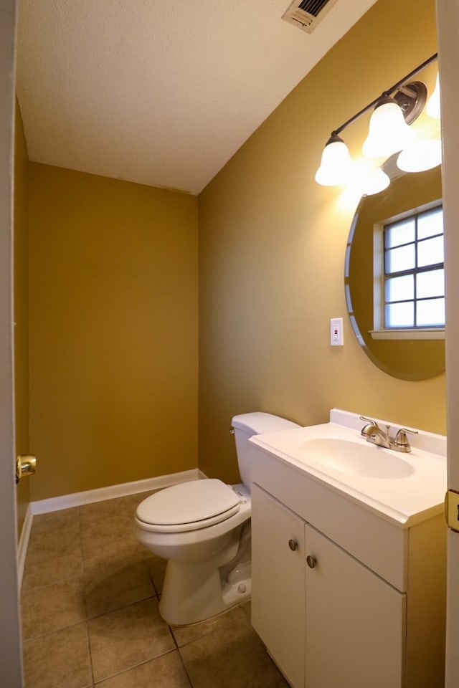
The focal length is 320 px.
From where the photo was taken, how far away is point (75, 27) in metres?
1.27

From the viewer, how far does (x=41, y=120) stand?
180 cm

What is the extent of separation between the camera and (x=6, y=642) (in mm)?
567

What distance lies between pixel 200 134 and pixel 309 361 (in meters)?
1.53

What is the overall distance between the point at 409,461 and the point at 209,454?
1.84 m

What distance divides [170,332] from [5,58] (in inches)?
85.5

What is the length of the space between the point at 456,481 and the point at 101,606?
1704mm

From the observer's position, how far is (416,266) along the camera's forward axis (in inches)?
42.5

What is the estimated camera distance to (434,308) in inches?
39.8

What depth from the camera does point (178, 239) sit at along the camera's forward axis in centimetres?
268

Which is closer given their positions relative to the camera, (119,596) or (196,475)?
(119,596)

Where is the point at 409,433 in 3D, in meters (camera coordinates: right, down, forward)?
(0.60, 0.30, 1.06)

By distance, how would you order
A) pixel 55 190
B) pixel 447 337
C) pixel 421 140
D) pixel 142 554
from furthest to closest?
pixel 55 190, pixel 142 554, pixel 421 140, pixel 447 337

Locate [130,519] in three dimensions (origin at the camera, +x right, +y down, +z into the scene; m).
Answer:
(-0.68, 1.20, 2.17)

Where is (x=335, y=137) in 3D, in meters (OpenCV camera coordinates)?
(0.40, -0.79, 1.21)

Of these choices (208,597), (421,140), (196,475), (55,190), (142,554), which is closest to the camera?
(421,140)

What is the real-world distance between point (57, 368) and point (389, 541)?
2268 mm

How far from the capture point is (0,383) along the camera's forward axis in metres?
0.55

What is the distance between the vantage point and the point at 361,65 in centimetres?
124

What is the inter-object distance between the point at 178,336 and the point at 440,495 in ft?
7.27

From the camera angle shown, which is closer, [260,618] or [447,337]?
[447,337]

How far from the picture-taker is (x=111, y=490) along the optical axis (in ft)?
8.05

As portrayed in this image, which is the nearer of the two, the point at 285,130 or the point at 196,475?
the point at 285,130
